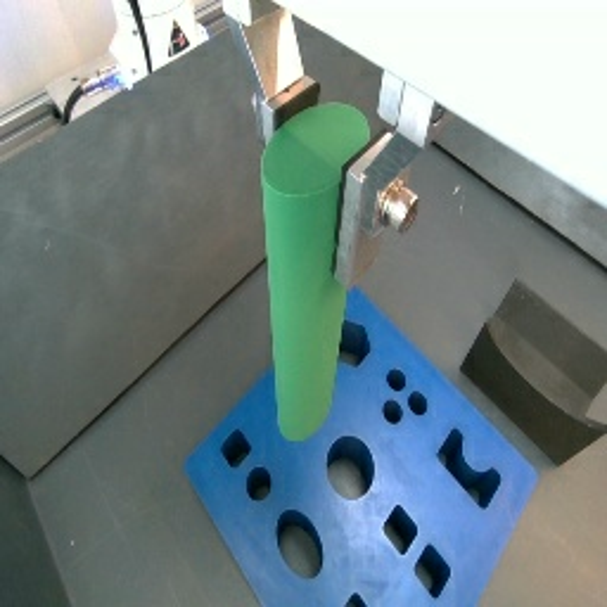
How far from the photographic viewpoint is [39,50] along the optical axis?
58.0cm

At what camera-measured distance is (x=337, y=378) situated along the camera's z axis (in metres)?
0.37

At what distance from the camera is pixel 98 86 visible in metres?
0.57

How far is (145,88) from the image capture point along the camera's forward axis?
16.01 inches

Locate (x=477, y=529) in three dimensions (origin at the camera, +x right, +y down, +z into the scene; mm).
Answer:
(152, 141, 308)

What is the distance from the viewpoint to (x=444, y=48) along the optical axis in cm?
7.4

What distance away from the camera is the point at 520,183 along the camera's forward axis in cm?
53.3

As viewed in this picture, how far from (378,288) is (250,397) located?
208 millimetres

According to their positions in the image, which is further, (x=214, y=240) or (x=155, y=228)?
(x=214, y=240)

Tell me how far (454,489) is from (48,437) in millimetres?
400

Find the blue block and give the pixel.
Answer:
[359,487]

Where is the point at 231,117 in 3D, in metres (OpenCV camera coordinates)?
(-0.080, -0.174, 0.455)

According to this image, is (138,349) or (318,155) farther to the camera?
(138,349)

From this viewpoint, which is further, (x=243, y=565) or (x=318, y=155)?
(x=243, y=565)

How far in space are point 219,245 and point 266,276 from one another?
6.9 centimetres

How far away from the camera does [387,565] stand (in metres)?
0.30

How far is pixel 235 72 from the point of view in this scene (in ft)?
1.49

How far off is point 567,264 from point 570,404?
16.6cm
